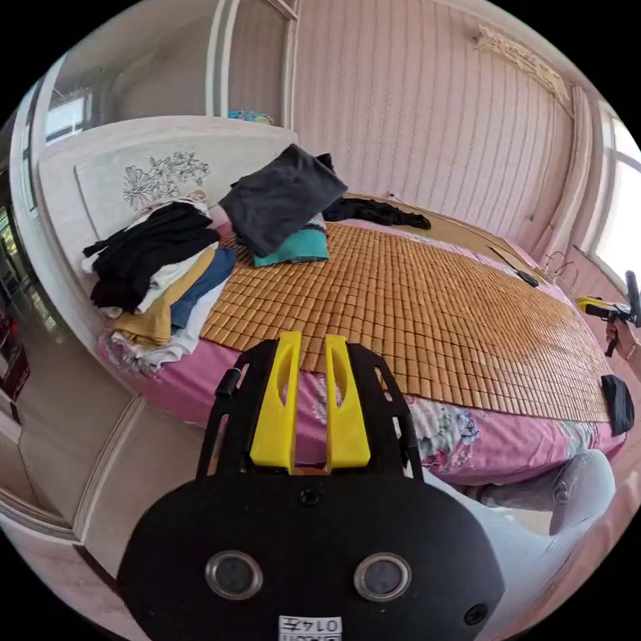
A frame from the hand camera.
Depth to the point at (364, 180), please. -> 138.4 cm
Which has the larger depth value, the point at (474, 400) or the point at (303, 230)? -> the point at (303, 230)
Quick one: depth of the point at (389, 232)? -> 104.4 cm
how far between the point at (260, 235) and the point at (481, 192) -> 188.3 cm
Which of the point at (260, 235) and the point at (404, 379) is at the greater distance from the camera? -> the point at (260, 235)
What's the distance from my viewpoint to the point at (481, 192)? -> 127.5 cm
